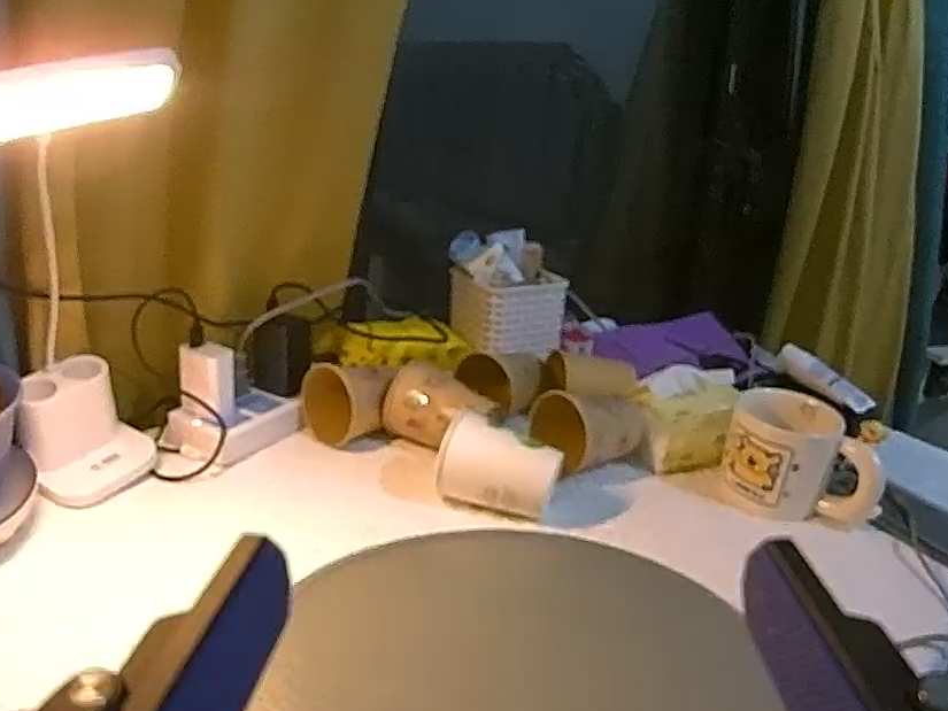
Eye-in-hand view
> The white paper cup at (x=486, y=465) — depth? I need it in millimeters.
Its depth is about 502 millimeters.
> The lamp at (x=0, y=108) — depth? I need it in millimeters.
Its depth is about 271 millimeters.
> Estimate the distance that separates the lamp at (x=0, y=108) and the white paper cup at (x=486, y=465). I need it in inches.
Around 15.4 inches, point to point.
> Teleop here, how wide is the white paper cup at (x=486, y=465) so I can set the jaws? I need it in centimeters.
I'd put it at 5.9 centimeters.
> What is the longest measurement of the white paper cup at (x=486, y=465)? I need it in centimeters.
Roughly 8.6 centimeters at its longest.
